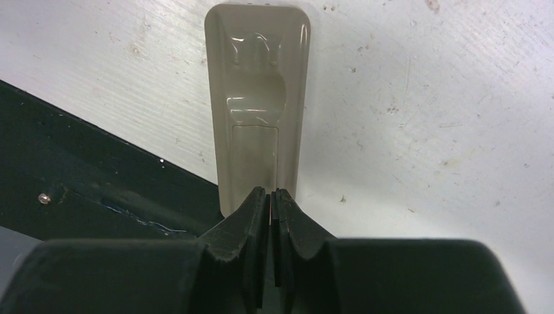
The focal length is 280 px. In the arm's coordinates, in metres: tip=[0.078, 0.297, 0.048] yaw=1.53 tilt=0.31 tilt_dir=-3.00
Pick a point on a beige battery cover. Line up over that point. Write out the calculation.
Beige battery cover: pixel (257, 34)
Spot straight below the gripper: (271, 172)
Offset right in the picture ≈ -0.008 m
Offset up in the picture ≈ 0.073 m
Picture right, in the arm's axes = (cos(yaw), sin(yaw)) = (cos(1.53), sin(1.53)) = (0.041, 0.999)
Picture up, in the arm's axes = (-sin(yaw), cos(yaw)) = (-0.999, 0.041)
Move = offset right * picture right + offset up * picture up = -0.008 * (0.041, 0.999) + 0.073 * (-0.999, 0.041) = (-0.073, -0.005) m
Target = tip + move = (0.078, 0.297) + (-0.073, -0.005) = (0.005, 0.292) m
Length of the move = sqrt((-0.073)^2 + (-0.005)^2) = 0.073 m
Lined up before the move (within 0.02 m)? 0.073 >= 0.02, so no
